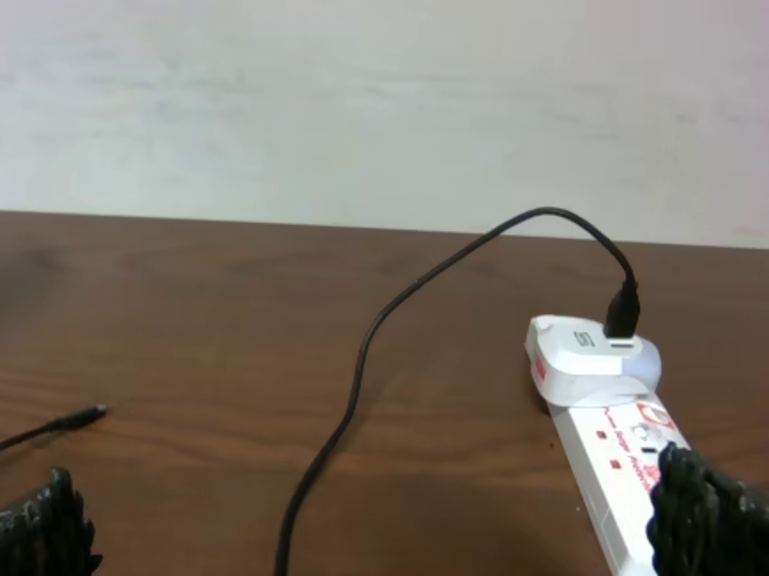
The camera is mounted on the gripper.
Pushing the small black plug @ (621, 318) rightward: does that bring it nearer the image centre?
no
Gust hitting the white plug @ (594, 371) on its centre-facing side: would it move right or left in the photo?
right
